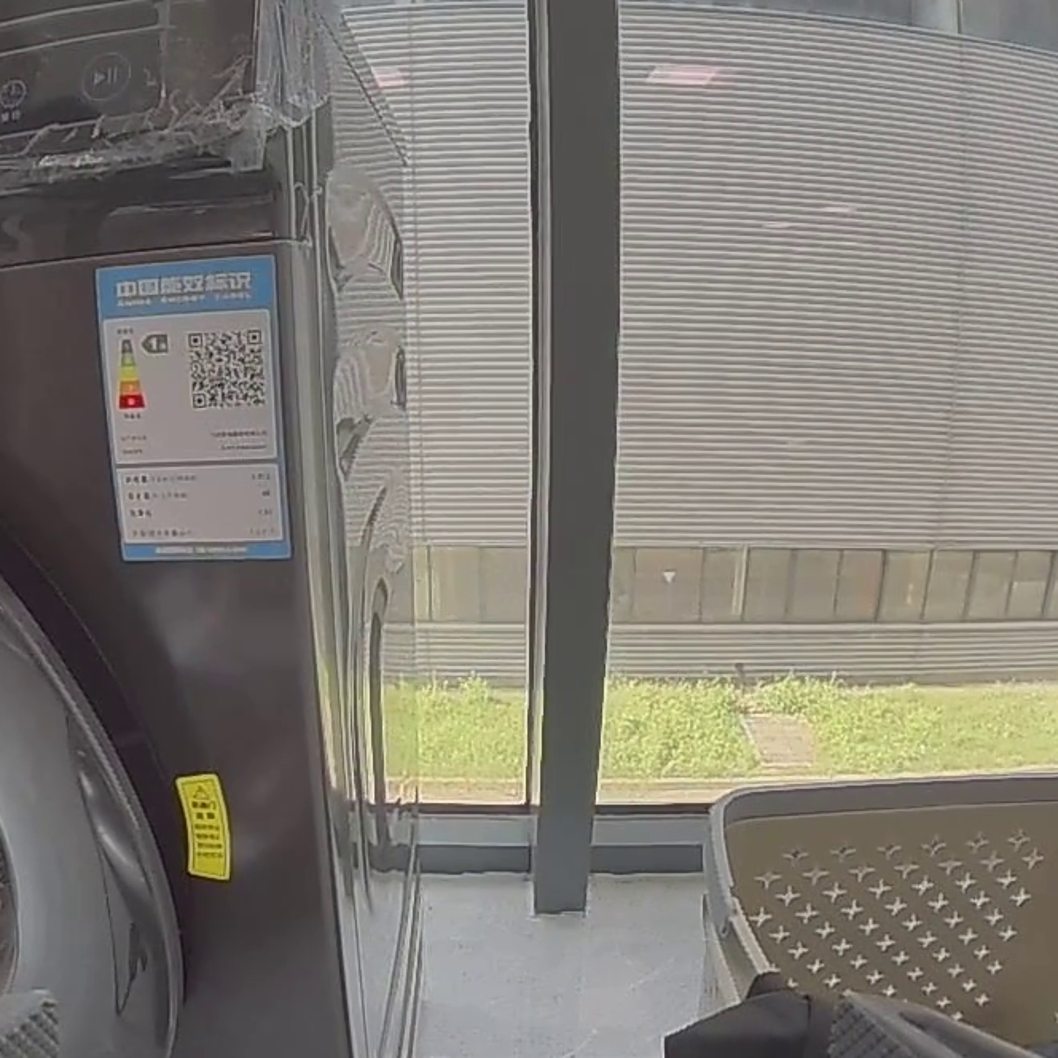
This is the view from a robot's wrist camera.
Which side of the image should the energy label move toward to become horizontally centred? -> right
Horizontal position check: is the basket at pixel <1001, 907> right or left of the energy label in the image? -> right
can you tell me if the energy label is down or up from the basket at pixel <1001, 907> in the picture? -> up
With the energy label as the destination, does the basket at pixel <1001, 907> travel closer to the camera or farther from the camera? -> closer
